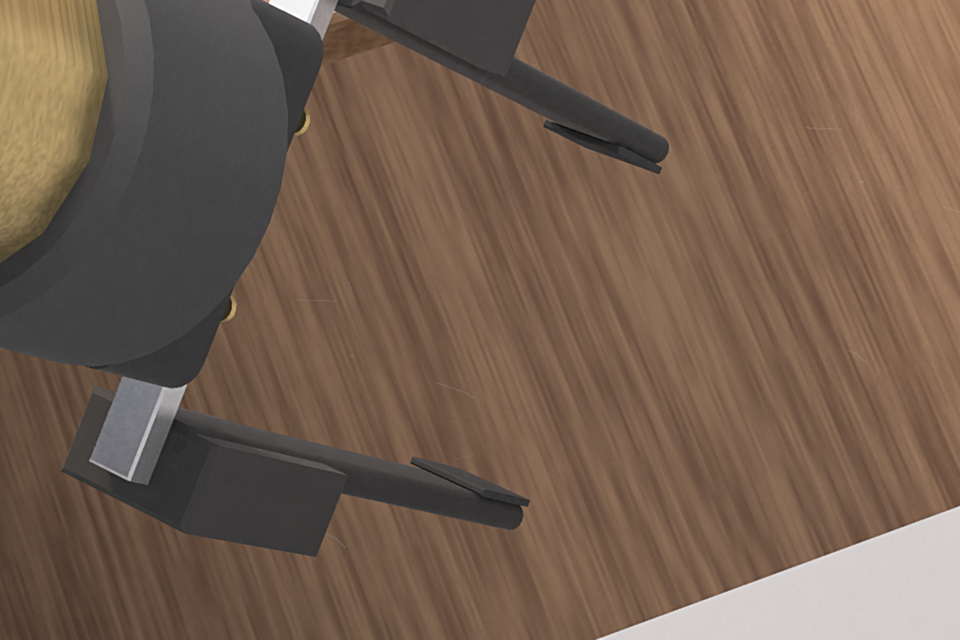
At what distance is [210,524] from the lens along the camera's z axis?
0.458 metres

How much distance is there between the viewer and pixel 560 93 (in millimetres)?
514

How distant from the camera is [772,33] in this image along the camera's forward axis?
149.7 cm

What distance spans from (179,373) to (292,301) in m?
0.991

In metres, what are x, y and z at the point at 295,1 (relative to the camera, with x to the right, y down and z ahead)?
(-0.031, -0.054, 0.453)

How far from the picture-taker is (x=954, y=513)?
1.130 ft

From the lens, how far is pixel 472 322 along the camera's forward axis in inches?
56.52

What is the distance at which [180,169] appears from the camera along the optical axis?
390 millimetres

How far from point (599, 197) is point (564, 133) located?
917 mm

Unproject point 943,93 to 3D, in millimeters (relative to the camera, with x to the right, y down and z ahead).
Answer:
(260, -127, 1494)

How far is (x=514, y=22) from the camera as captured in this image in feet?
1.583

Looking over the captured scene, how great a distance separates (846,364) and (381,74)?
0.989 feet

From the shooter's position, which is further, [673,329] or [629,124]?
[673,329]

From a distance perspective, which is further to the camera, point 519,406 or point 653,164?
point 519,406

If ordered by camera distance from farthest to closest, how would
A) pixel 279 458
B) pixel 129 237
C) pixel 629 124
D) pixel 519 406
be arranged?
pixel 519 406, pixel 629 124, pixel 279 458, pixel 129 237

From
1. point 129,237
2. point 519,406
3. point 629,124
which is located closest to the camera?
point 129,237

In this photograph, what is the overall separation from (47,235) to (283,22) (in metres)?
0.070

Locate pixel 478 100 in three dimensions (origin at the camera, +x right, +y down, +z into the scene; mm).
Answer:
(-1, -122, 1473)

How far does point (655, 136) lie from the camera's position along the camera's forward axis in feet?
1.804

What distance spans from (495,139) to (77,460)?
1.011 m

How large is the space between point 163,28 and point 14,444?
1036 millimetres

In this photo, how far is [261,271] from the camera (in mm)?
1436

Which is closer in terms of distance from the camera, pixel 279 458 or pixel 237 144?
pixel 237 144
